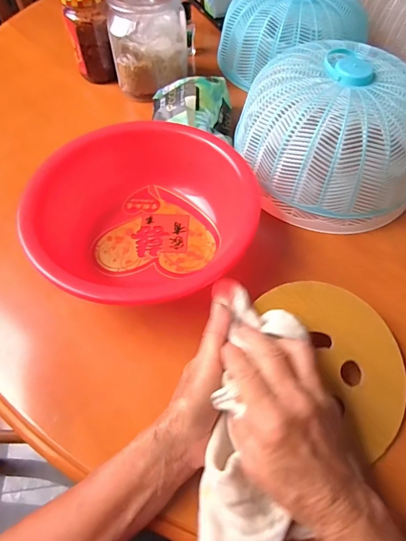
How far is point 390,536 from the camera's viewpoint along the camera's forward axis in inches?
9.56

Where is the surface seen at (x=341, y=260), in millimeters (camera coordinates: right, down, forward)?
(158, -11, 430)

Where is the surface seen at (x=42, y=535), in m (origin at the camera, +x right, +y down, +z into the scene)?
(-0.109, 0.181, 0.274)

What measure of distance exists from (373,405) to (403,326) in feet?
0.312

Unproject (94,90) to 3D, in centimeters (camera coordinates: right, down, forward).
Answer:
(-18.5, -30.9, 66.0)

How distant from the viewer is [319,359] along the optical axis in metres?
0.346

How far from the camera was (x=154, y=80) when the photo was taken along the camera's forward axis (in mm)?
560

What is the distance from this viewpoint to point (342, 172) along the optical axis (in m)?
0.395

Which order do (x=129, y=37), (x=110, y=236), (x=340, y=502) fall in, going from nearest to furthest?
1. (x=340, y=502)
2. (x=110, y=236)
3. (x=129, y=37)

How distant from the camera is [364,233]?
0.445m

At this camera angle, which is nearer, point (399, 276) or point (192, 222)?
point (399, 276)

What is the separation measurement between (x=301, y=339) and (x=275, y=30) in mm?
460

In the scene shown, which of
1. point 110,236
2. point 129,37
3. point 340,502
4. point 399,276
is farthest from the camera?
point 129,37

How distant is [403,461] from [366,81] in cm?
37.6

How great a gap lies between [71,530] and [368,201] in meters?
0.400

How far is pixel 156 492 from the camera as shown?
0.287 meters

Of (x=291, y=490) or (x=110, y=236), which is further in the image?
(x=110, y=236)

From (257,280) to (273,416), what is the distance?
18.8cm

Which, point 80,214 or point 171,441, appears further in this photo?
point 80,214

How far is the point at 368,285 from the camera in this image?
410 millimetres

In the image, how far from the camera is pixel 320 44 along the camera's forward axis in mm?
449

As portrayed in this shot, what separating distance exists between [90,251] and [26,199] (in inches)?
3.26

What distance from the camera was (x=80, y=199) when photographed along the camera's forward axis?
16.72 inches
